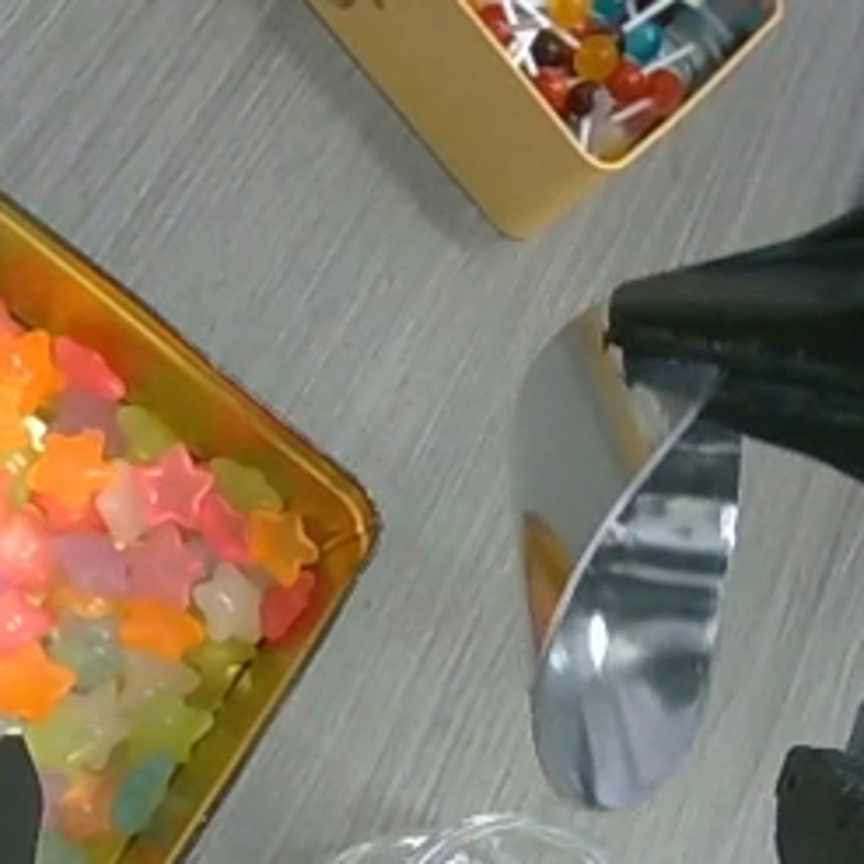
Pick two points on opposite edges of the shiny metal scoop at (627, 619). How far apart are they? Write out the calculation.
Real size ≈ 6.5 cm
Opposite edges: (627, 369), (627, 806)
Size in the image = 806 - 369 = 437 px
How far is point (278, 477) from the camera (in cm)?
34.8
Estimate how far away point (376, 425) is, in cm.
39.7
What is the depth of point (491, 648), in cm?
40.1
